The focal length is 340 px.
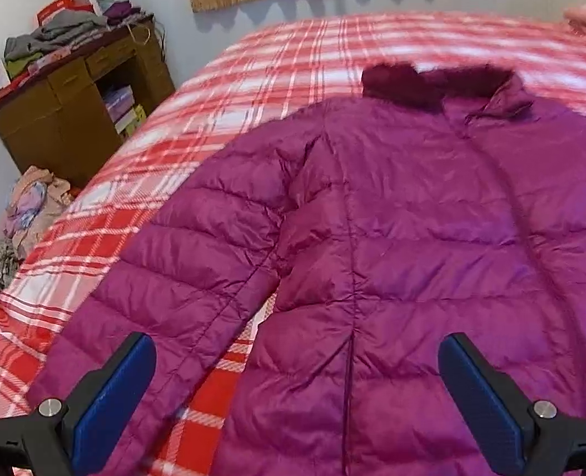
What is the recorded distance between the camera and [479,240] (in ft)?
0.735

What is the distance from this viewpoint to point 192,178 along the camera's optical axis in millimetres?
340

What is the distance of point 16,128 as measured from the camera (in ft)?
4.183

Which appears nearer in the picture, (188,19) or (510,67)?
(510,67)

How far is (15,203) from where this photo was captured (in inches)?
49.38

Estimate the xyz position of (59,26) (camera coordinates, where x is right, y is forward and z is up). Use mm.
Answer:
(-1273, 1269, 1142)

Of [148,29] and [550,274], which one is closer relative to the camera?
[550,274]

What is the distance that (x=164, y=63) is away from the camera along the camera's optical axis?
6.576ft

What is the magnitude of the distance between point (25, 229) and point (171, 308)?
5.086ft

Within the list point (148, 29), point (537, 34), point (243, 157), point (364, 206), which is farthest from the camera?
point (148, 29)

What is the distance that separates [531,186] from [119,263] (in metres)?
0.382

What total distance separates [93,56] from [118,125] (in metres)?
0.439

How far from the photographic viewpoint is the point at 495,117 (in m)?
0.339

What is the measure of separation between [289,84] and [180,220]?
407 mm

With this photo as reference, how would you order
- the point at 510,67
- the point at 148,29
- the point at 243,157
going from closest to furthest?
the point at 243,157
the point at 510,67
the point at 148,29

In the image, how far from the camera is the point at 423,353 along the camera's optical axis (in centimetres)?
17.5

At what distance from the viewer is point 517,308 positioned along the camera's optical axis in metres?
0.183

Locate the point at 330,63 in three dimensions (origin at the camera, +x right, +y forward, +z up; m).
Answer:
(0.079, 0.658, 0.370)

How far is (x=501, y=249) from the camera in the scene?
21.6 centimetres

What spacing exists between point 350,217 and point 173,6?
2.407 metres

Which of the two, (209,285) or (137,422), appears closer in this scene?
(137,422)

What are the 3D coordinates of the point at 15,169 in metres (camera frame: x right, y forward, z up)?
(-1.497, 1.368, 0.363)

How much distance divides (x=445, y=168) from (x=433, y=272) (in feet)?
0.421
